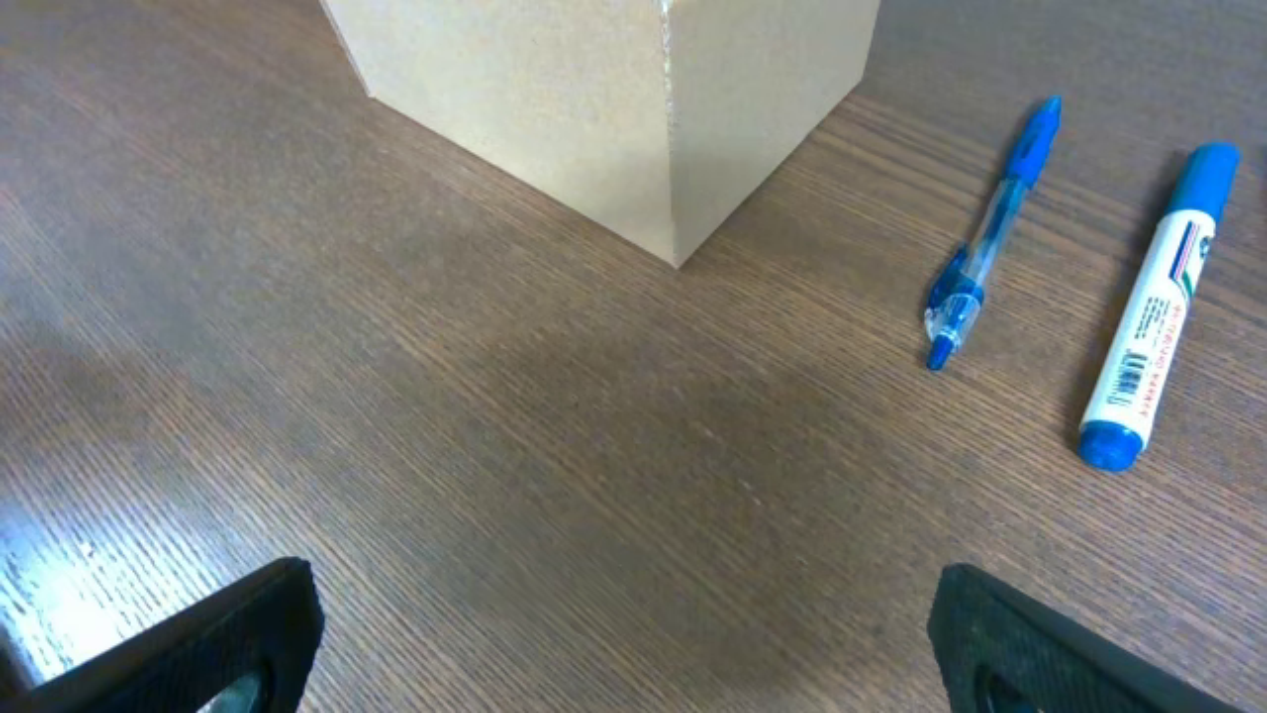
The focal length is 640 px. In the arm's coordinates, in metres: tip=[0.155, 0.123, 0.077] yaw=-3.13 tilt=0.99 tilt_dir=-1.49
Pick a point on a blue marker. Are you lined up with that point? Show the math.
Blue marker: at (1161, 307)
Going straight down, the gripper lands at: (661, 663)
Offset right in the picture ≈ 0.156 m
Offset up in the picture ≈ 0.097 m
Picture right, in the arm's axes = (cos(yaw), sin(yaw)) = (cos(-3.13), sin(-3.13)) = (-1.000, -0.012)
Picture up, in the arm's axes = (-sin(yaw), cos(yaw)) = (0.012, -1.000)
Move = offset right × picture right + offset up × picture up = 0.156 × (-1.000, -0.012) + 0.097 × (0.012, -1.000) = (-0.155, -0.099) m
Goal = tip + move = (0.155, 0.123) + (-0.155, -0.099) = (0.000, 0.024) m
Length of the move = √((-0.155)² + (-0.099)²) = 0.184 m
Lined up (within 0.02 m)? 0.184 ≥ 0.02, so no
